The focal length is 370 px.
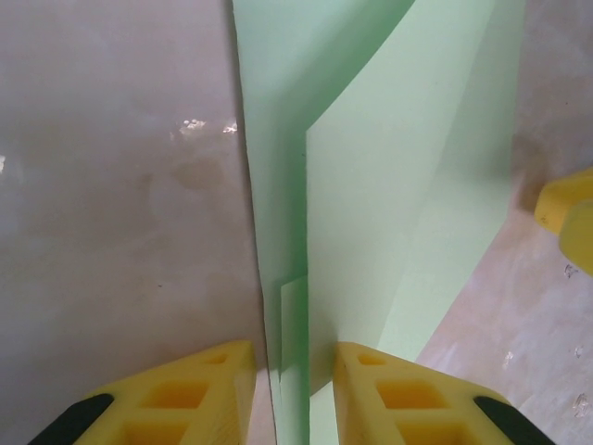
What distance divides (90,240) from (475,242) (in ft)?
0.385

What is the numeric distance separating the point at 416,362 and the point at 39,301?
11.3 cm

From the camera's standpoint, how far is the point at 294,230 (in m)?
0.090

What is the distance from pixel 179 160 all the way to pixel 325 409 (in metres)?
0.081

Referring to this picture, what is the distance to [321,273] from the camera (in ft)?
0.306

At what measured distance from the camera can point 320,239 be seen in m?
0.092

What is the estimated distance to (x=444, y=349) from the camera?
0.132 m

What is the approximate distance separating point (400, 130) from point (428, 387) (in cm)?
6.4

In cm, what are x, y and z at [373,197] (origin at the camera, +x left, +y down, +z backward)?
(-2.2, -0.8, -9.8)

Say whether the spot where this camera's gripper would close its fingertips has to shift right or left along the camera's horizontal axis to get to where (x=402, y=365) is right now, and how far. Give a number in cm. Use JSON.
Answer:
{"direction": "right", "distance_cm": 2.3}

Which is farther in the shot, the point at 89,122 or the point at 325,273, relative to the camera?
the point at 325,273

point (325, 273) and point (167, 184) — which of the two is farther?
point (325, 273)

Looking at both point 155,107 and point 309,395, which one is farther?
point 309,395

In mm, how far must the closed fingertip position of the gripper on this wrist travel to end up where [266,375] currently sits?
10

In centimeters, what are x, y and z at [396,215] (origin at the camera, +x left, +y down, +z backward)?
(-3.0, -0.3, -10.4)

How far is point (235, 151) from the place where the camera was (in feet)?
0.260

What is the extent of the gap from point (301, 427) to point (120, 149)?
0.091 metres

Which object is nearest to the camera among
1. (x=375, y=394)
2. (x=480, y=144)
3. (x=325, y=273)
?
(x=375, y=394)

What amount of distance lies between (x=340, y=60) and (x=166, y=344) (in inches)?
2.98

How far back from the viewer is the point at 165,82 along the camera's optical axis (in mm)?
70

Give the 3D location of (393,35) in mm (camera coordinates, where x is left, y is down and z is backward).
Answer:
(-25, -47, -89)

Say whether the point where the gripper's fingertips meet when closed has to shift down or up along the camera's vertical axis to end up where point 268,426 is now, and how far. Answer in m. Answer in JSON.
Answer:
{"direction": "down", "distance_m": 0.022}

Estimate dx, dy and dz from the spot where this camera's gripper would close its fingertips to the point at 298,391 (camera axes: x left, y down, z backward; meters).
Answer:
(-0.002, 0.013, -0.010)

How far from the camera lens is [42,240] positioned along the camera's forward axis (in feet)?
0.217

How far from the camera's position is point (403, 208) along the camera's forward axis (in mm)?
105

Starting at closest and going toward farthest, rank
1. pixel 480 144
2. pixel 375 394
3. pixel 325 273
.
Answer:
1. pixel 375 394
2. pixel 325 273
3. pixel 480 144

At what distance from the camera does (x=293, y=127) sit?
3.28 inches
